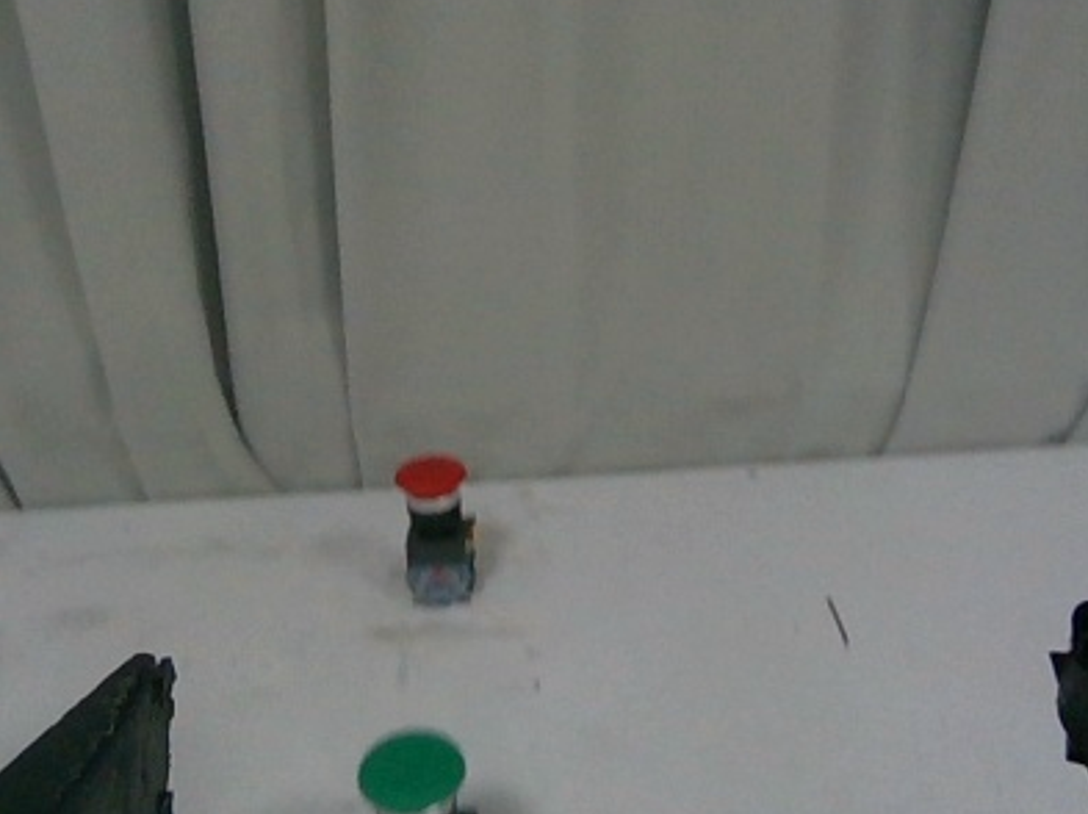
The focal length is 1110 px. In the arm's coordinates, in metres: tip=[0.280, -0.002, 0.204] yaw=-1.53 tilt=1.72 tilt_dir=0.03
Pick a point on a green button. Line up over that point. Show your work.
Green button: pixel (413, 771)
Where the gripper would land: below the picture
Gap right in the picture ~ -0.047 m
Gap up in the picture ~ 0.223 m
Picture right, in the arm's axes = (cos(yaw), sin(yaw)) = (cos(-1.53), sin(-1.53)) = (0.041, -0.999)
Picture up, in the arm's axes = (-sin(yaw), cos(yaw)) = (0.999, 0.041)
Move = gap right * picture right + gap up * picture up = -0.047 * (0.041, -0.999) + 0.223 * (0.999, 0.041) = (0.221, 0.056) m
Target = tip + move = (0.280, -0.002) + (0.221, 0.056) = (0.501, 0.054) m
Distance to move = sqrt(0.221**2 + 0.056**2) = 0.228 m
Lined up before the move (within 0.02 m)? 0.228 >= 0.02, so no
